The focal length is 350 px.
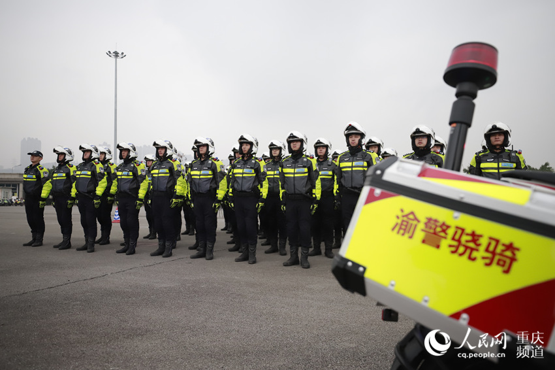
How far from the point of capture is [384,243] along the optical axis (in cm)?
143

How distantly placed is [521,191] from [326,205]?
6946 millimetres

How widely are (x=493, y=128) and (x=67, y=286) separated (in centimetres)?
676

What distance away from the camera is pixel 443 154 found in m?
8.09

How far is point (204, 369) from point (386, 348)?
155cm

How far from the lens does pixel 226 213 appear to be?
436 inches

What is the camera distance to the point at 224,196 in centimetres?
770

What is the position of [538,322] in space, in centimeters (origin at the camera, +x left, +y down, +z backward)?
(-84, 44, -113)

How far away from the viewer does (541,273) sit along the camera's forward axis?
114 cm

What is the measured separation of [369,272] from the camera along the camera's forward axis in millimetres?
1433

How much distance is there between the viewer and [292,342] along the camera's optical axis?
123 inches

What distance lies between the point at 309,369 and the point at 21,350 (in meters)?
2.42

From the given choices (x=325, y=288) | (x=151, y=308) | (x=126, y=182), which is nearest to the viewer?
(x=151, y=308)

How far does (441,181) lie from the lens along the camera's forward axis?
136 centimetres

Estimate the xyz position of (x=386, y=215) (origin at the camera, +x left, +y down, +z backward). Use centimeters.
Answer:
(-45, 12, -144)

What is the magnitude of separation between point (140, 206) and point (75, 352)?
5.69m

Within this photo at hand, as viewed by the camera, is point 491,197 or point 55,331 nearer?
point 491,197

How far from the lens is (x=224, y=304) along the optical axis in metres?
4.15

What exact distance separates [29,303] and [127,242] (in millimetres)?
3840

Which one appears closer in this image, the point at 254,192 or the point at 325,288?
the point at 325,288

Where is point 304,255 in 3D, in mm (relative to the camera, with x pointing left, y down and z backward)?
(-503, 1304, -6512)

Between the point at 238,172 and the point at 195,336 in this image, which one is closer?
the point at 195,336

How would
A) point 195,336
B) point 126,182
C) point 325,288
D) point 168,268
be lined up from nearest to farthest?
point 195,336 < point 325,288 < point 168,268 < point 126,182
